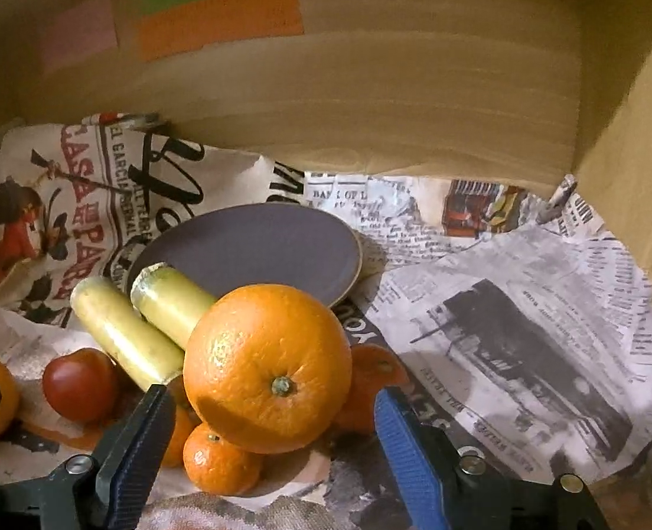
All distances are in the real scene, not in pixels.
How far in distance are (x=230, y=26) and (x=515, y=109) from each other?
324 millimetres

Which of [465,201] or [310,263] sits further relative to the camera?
[465,201]

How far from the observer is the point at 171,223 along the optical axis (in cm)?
37.3

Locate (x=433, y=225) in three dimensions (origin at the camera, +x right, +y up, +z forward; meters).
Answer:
(0.118, 0.044, 0.387)

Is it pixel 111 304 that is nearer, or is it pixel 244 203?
pixel 111 304

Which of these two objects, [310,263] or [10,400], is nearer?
[10,400]

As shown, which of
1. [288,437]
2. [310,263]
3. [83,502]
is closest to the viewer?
[83,502]

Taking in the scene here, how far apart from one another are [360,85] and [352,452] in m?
0.351

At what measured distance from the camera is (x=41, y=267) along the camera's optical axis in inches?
12.89

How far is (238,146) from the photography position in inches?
16.59

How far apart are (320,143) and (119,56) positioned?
290mm

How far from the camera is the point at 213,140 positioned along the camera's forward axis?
16.59 inches

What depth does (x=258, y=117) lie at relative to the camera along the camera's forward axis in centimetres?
40.0

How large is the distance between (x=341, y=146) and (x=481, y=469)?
38.3 centimetres

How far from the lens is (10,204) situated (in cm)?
31.7

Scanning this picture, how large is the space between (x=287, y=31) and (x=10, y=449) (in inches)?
17.55

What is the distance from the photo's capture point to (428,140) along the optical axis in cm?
38.5

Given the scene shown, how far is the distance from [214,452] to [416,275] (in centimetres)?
21.0

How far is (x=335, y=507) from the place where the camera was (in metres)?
0.134

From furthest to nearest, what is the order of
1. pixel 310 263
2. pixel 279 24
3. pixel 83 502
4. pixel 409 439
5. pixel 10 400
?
pixel 279 24, pixel 310 263, pixel 10 400, pixel 409 439, pixel 83 502

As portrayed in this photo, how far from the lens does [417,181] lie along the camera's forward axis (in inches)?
15.90

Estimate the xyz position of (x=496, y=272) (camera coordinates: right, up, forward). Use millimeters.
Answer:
(152, -4, 298)

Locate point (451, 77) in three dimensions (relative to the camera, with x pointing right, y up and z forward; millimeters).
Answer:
(140, 201, 340)
